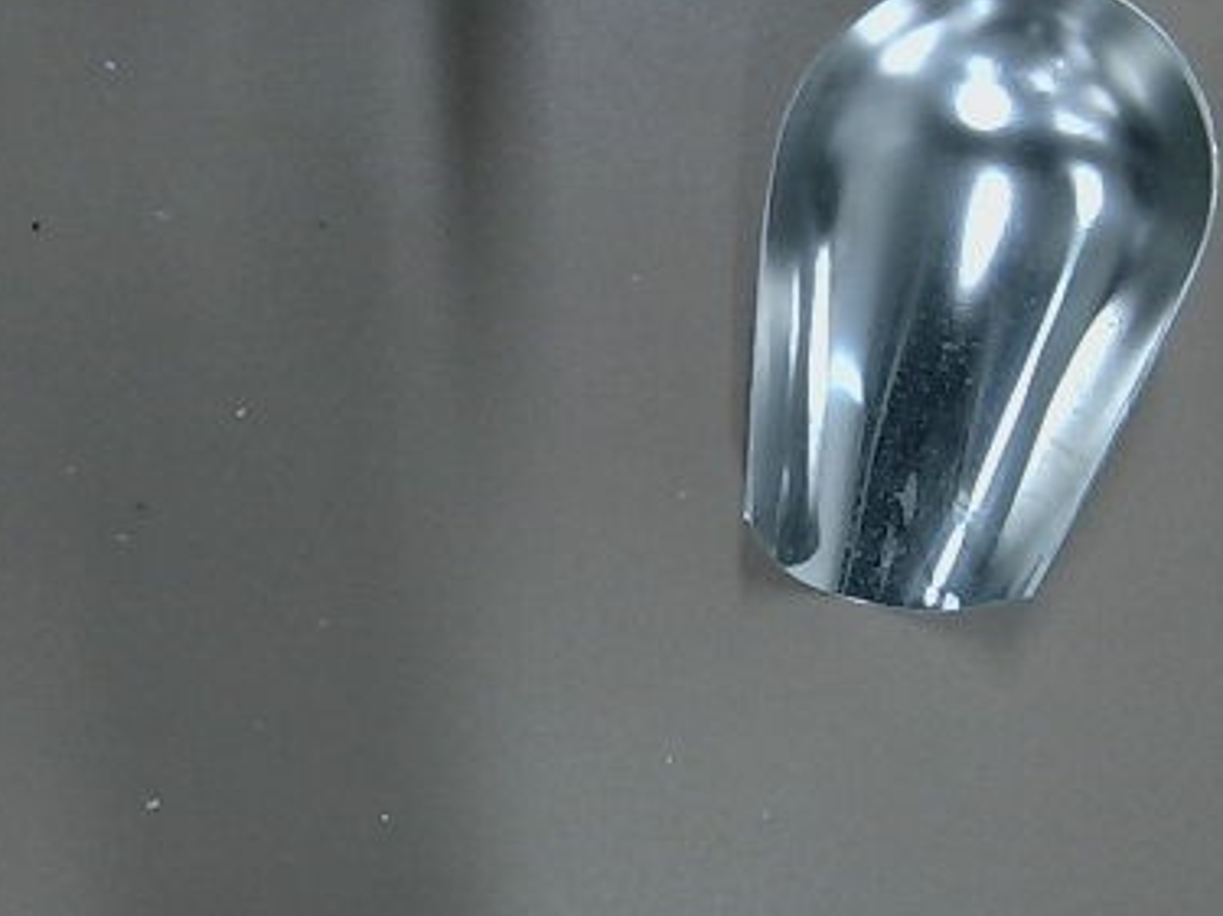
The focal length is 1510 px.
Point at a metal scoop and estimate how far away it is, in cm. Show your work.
Position in the image: (986, 291)
Opposite edges: (801, 86), (1213, 155)
Apparent span = √((1213 − 801)² + (155 − 86)²) = 418 px
True span ≈ 9.7 cm
Distance = focal length × true span ÷ apparent span = 1510 × 9.7 ÷ 418 = 35.0 cm
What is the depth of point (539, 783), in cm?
36.6
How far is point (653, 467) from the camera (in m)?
0.370
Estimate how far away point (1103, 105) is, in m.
0.344
